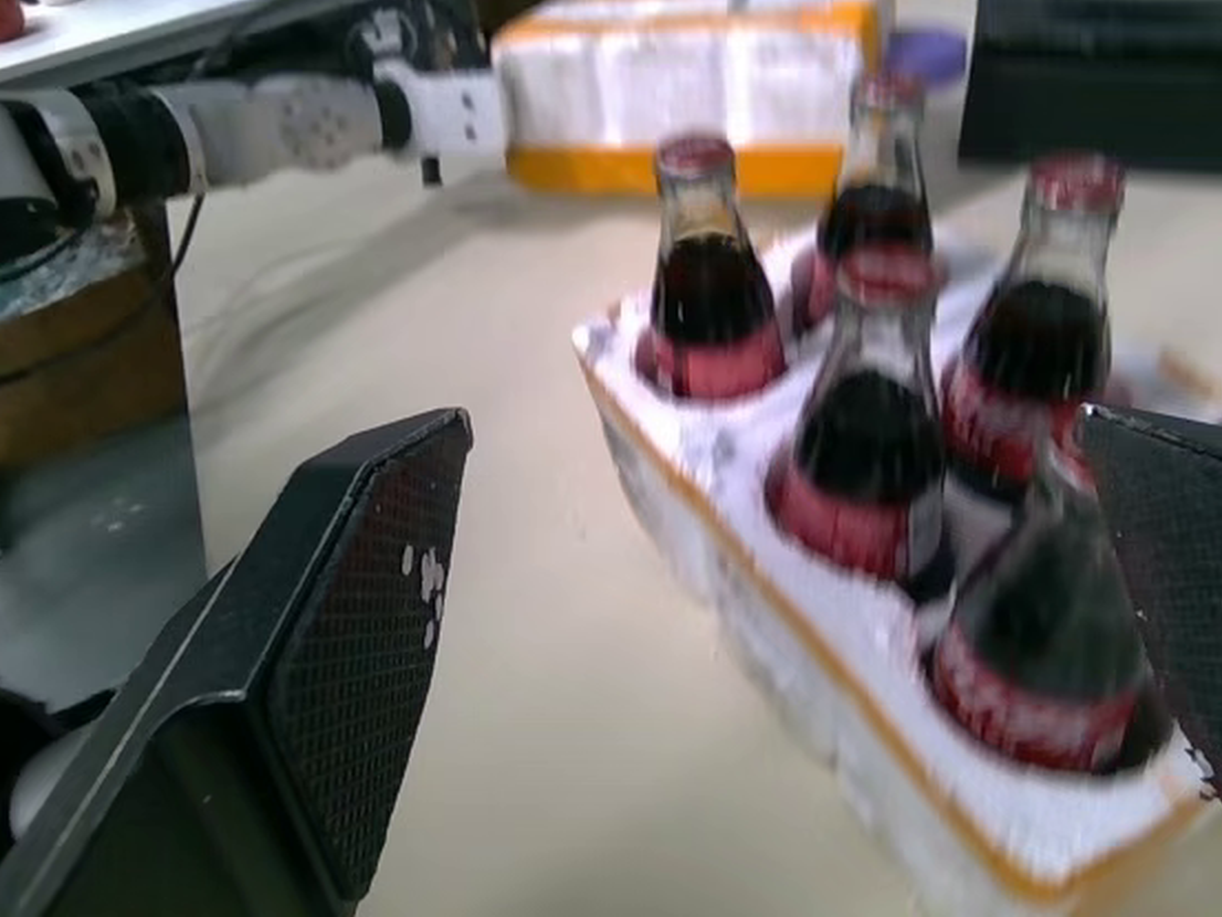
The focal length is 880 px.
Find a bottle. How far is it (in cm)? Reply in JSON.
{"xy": [1037, 354], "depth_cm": 27.7}
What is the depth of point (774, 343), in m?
0.339
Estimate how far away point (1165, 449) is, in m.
0.084
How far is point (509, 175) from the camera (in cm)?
64.8
